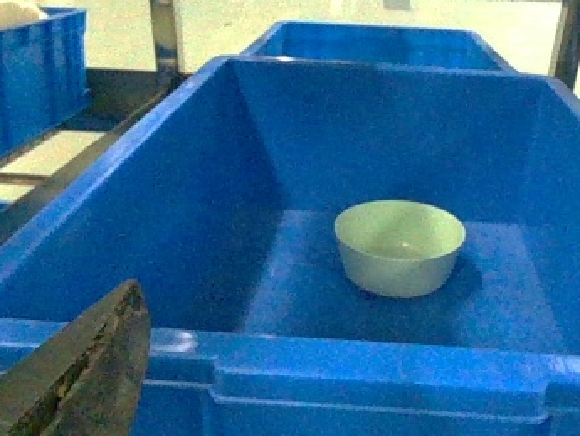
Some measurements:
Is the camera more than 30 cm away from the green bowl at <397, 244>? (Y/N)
Y

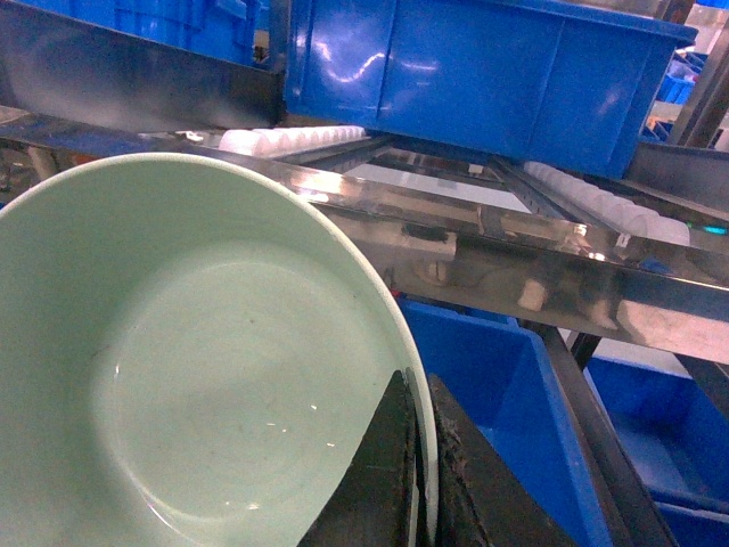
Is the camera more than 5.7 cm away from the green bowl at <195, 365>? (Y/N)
Y

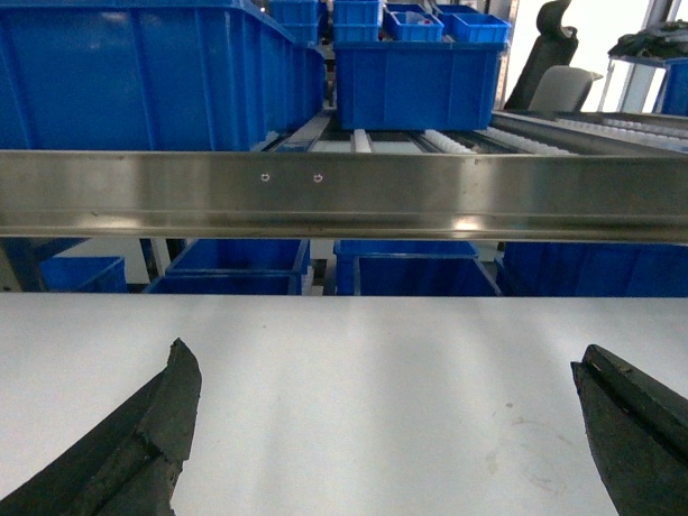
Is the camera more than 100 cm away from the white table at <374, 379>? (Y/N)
N

